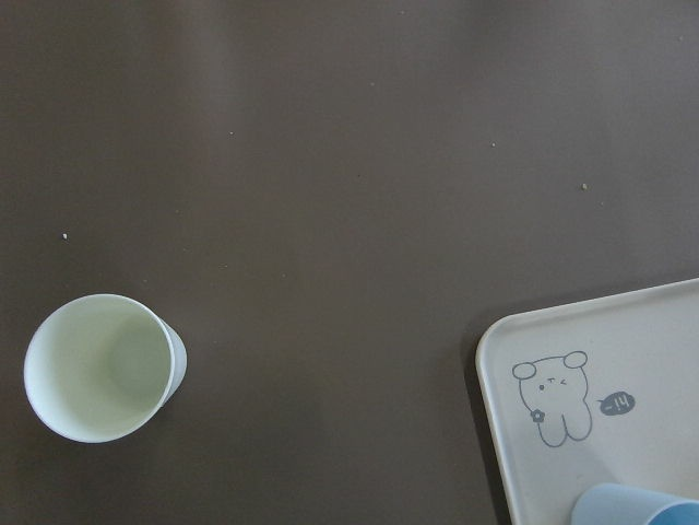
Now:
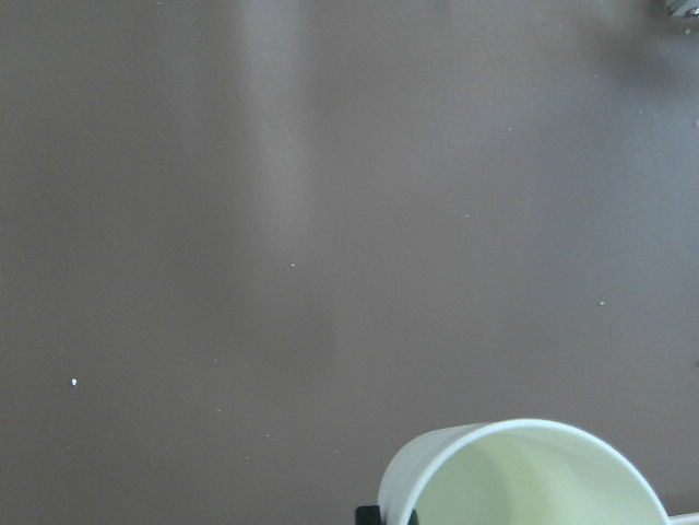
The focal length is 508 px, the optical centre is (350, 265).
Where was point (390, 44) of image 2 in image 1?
out of view
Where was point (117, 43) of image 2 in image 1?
out of view
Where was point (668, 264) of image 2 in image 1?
[521, 122]
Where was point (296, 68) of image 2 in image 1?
out of view
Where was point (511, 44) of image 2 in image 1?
out of view
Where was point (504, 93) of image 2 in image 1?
out of view
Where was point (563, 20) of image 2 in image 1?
out of view
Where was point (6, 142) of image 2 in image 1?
out of view
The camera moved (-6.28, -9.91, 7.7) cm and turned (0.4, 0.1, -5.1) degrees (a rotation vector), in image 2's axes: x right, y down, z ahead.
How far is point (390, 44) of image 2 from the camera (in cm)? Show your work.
Same point in image 1: out of view, so can't triangulate
Depth by eye: about 33.3 cm
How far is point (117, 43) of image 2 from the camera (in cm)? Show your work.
Same point in image 1: out of view, so can't triangulate
Depth by eye: about 31.0 cm
